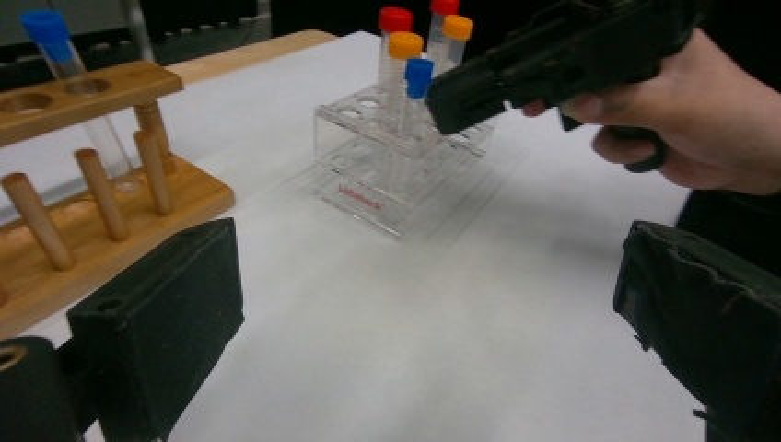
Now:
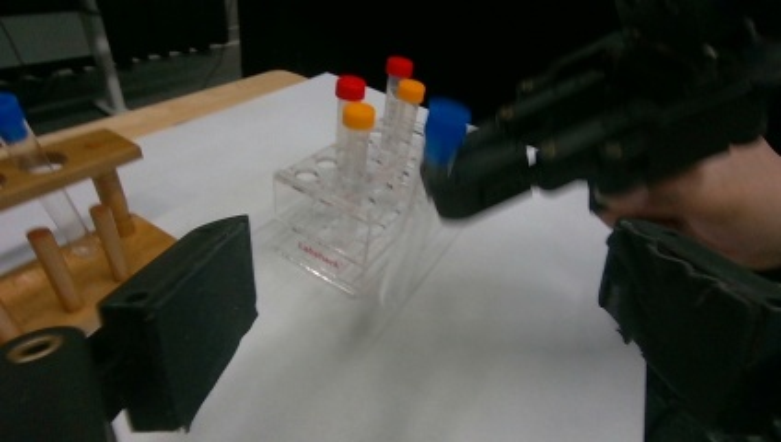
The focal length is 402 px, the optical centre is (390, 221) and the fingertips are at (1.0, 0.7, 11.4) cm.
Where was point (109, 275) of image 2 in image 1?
[153, 209]
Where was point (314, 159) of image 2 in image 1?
[355, 98]
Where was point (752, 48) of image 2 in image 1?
out of view
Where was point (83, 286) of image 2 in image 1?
[128, 218]
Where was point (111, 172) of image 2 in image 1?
[152, 103]
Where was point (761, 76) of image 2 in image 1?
out of view
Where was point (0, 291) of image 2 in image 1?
[53, 218]
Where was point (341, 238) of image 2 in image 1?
[385, 177]
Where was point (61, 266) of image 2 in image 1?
[109, 194]
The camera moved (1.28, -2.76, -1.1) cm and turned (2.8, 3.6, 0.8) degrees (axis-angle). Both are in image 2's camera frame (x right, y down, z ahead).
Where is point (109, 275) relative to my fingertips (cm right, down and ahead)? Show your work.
Match in image 1: (153, 209)
Lens distortion: small
Without the rotation = (153, 209) rotated by (-2.8, -3.6, -0.8) degrees = (118, 232)
Disparity in y = 232 - 275 = -43 px
Pixels from centre = 232 - 221 = 11 px
Depth = (focal length * move down - pixels from centre * move ahead) / disparity = (402 * (-2.76) - 11 * (-1.1)) / (-43) = (-1109.52 - (-12.1)) / (-43) = -1097.42 / (-43) = 25.5 cm
Right of the camera ≈ -18.0 cm
Down from the camera ≈ 3.5 cm
Offset = (right, down, depth) - fingertips = (-18.0, 3.5, 25.5) - (1.0, 0.7, 11.4) = (-19.0, 2.8, 14.1) cm
If I closed now, would that point be between the fingertips? no
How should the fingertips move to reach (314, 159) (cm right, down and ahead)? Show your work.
Match in image 1: (355, 98)
Lens distortion: small
Without the rotation = (355, 98) rotated by (-2.8, -3.6, -0.8) degrees = (328, 119)
Disparity in y = 119 - 159 = -40 px
Pixels from centre = 119 - 221 = -102 px
Depth = (focal length * move down - pixels from centre * move ahead) / disparity = (402 * (-2.76) - (-102) * (-1.1)) / (-40) = (-1109.52 - 112.2) / (-40) = -1221.72 / (-40) = 30.5 cm
Right of the camera = (x - centre x) * depth / focal length = (314 - 390) * 30.5 / 402 = -5.8 cm
Down from the camera = (y - centre y) * depth / focal length = (159 - 221) * 30.5 / 402 = -4.7 cm
Offset = (right, down, depth) - fingertips = (-5.8, -4.7, 30.5) - (1.0, 0.7, 11.4) = (-6.8, -5.4, 19.1) cm
If I closed now, would that point be between the fingertips? no
